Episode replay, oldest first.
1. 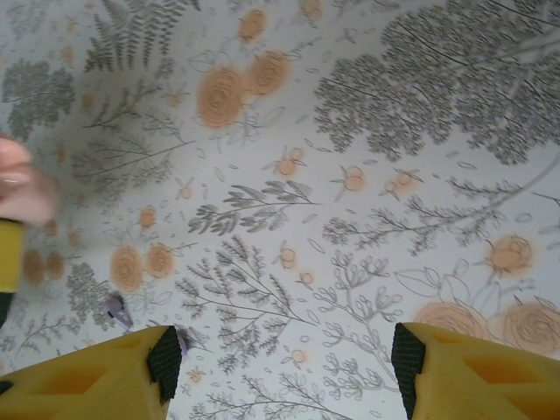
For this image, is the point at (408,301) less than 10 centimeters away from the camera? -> no
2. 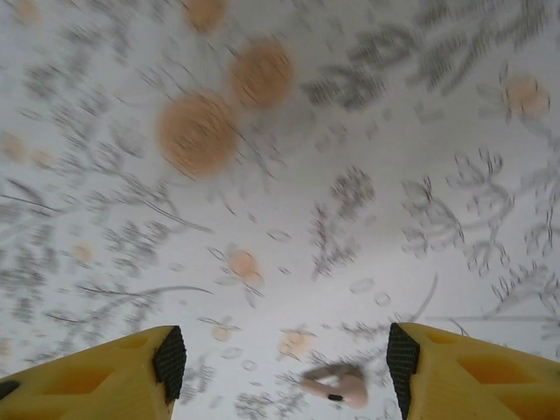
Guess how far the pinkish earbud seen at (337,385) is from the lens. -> about 17.2 centimeters
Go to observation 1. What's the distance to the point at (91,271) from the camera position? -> about 32.6 centimeters
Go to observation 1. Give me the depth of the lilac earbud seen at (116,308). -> about 30.2 centimeters
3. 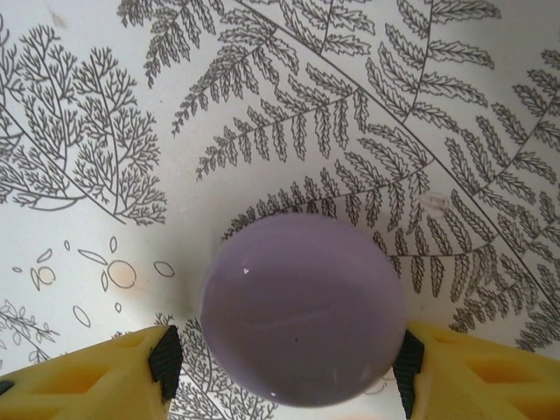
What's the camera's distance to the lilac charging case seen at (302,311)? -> about 7.4 centimeters
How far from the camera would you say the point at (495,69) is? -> about 7.4 centimeters
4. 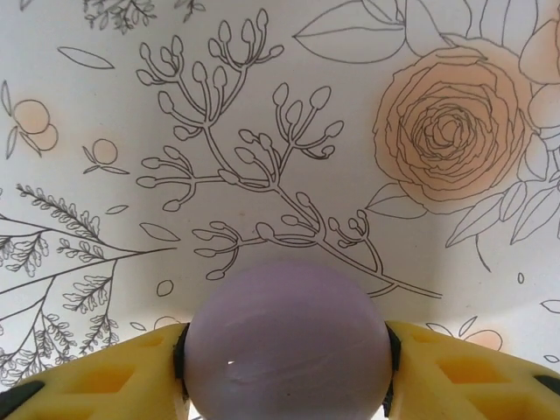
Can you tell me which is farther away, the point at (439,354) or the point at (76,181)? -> the point at (76,181)
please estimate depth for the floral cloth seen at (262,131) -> about 8.7 centimeters
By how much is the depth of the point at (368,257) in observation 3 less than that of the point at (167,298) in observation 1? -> 20.8 centimeters
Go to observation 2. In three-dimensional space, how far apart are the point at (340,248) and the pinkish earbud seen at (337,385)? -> about 7.3 centimeters
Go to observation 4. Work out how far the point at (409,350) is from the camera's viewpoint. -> about 7.4 centimeters
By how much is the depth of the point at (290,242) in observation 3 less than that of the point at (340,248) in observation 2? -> 8.3 centimeters
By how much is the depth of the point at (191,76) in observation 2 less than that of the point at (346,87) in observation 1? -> 6.0 centimeters
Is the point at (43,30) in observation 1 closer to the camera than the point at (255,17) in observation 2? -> no
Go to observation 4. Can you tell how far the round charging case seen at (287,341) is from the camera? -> about 7.6 centimeters
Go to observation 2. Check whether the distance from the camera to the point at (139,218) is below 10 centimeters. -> no
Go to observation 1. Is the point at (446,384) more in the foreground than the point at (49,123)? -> yes
